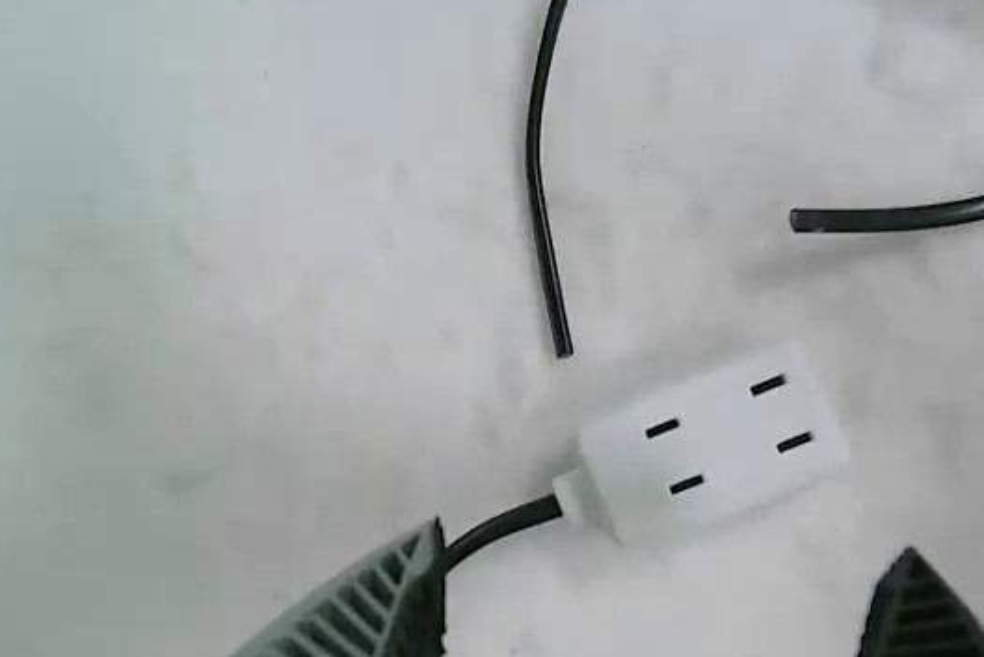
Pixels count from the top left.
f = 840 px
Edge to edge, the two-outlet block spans 2.8 cm.
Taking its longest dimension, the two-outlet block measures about 5.6 cm.
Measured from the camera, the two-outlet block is 16.2 cm away.
